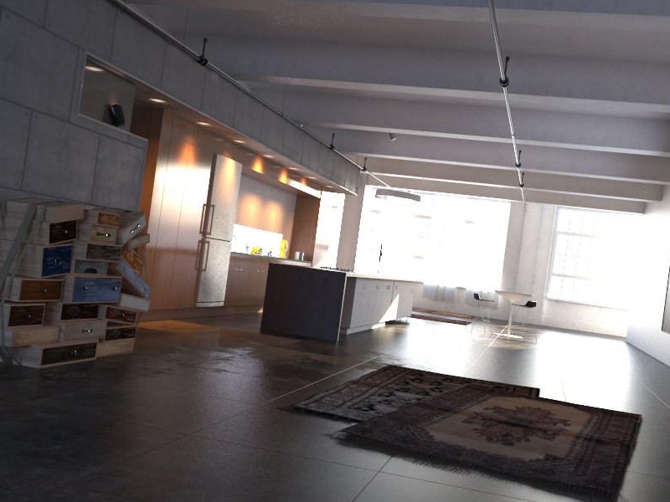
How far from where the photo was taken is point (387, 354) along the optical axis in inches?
372

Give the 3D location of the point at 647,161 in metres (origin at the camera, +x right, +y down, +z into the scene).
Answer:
(6.08, -1.75, 14.18)

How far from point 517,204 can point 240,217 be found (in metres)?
12.1

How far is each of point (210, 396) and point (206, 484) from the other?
2.03 meters

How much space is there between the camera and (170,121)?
9.64 metres

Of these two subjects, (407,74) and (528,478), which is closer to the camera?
(528,478)

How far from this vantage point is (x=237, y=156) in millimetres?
11753

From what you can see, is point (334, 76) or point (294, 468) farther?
point (334, 76)

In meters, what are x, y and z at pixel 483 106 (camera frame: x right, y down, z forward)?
(2.46, -2.39, 12.19)

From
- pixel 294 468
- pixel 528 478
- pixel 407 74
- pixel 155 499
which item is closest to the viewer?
pixel 155 499

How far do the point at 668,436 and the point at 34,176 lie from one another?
19.1ft

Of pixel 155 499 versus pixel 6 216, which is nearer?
pixel 155 499

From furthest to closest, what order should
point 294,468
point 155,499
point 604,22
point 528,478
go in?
point 604,22
point 528,478
point 294,468
point 155,499

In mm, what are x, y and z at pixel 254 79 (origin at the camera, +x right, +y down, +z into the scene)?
(-1127, -2393, 10468)

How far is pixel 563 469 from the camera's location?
430 centimetres

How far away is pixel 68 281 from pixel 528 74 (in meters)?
6.05

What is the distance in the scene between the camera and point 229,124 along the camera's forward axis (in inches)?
401

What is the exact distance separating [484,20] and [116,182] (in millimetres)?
4008

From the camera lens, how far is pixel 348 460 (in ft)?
13.3

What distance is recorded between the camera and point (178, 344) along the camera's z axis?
793 cm

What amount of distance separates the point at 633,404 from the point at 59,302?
5.70 metres

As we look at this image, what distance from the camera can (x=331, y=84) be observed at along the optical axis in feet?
33.2

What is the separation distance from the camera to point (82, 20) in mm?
6933
